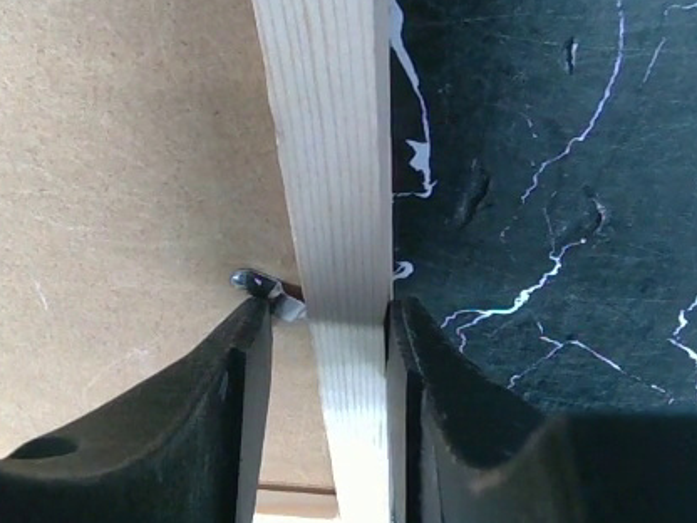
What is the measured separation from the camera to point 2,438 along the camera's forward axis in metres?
0.219

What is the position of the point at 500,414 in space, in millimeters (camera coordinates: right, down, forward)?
(17, 18, 84)

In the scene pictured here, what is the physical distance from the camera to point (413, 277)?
154 mm

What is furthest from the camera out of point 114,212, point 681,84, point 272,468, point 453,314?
point 272,468

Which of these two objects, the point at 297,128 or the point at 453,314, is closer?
the point at 297,128

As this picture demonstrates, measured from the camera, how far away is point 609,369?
17.4 centimetres

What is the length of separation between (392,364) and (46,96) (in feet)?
0.240

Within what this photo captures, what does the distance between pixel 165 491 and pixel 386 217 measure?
0.065 metres

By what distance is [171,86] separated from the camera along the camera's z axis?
116 millimetres

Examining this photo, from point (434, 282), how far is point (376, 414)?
0.121 feet

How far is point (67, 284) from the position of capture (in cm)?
15.9

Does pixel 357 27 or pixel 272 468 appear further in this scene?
pixel 272 468

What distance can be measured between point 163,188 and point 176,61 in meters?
0.029

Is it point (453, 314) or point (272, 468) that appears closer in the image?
point (453, 314)

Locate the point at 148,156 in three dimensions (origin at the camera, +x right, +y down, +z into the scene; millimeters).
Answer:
(-35, -19, 129)

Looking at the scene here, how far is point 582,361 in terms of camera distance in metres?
0.172

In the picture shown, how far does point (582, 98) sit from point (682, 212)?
0.111ft

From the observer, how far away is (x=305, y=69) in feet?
0.313

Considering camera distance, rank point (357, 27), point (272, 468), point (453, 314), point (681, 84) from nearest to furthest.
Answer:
point (357, 27) < point (681, 84) < point (453, 314) < point (272, 468)

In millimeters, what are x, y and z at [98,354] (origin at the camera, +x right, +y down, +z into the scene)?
(-61, 22, 180)

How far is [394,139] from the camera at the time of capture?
125 millimetres

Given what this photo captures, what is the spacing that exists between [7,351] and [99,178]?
7.4cm

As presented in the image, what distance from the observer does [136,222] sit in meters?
0.142
